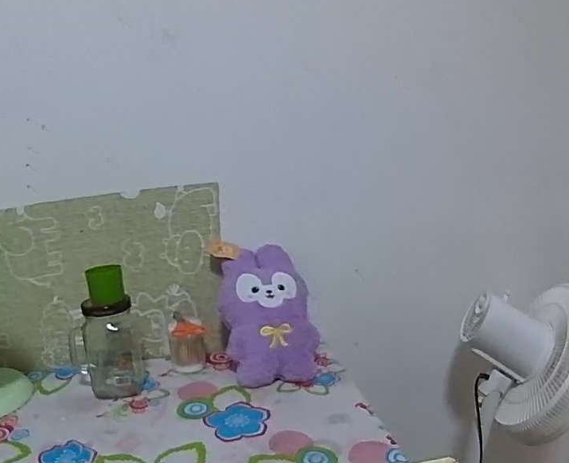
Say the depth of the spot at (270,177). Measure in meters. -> 0.807 m.
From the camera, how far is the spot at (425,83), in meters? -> 0.849 m.
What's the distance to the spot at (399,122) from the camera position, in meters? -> 0.847 m.
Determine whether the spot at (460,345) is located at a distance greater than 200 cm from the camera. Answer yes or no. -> No.
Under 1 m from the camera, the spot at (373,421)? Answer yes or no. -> Yes.
